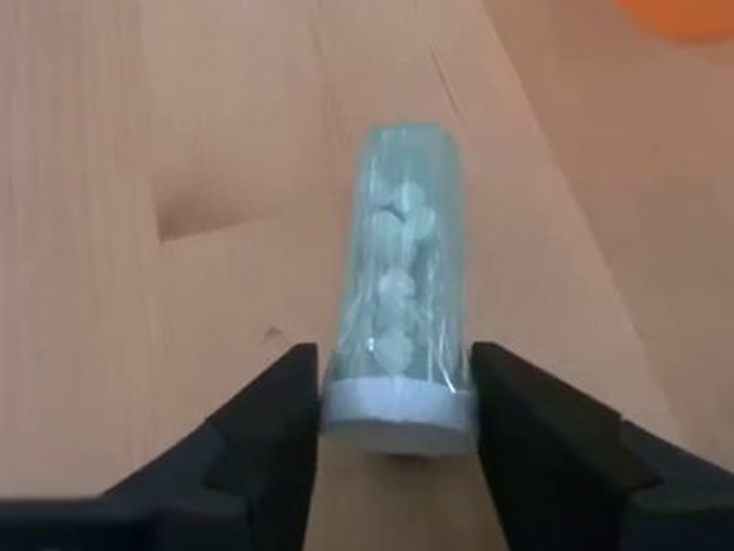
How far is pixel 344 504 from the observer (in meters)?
0.11

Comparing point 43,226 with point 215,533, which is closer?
point 215,533

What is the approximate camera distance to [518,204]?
13.8 cm

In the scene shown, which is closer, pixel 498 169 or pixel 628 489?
pixel 628 489

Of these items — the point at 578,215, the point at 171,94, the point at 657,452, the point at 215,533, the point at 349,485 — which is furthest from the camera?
the point at 171,94

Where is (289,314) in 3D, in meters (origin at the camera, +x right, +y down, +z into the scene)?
(-0.017, 0.009, 0.130)

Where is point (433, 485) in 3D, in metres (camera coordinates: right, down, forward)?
(0.013, 0.040, 0.114)

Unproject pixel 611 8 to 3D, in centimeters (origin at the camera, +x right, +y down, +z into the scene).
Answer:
(6.7, -7.3, 16.2)

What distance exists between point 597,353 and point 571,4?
0.10 metres

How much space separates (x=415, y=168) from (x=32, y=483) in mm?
100

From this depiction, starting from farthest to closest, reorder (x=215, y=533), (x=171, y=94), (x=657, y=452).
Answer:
(x=171, y=94) → (x=657, y=452) → (x=215, y=533)

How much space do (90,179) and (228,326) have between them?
0.185 ft

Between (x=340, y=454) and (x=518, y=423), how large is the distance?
4.3 centimetres

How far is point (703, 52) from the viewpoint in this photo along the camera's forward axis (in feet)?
0.51

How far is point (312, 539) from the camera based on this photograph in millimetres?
111

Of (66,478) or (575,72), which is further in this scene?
(575,72)

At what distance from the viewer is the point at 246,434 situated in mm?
69

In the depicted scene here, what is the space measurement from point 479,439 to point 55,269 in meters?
0.10

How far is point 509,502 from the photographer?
0.09 m

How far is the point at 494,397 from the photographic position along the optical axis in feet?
0.31

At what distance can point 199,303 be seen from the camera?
0.434 feet

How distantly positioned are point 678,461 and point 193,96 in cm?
14.0

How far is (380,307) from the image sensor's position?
0.353 ft
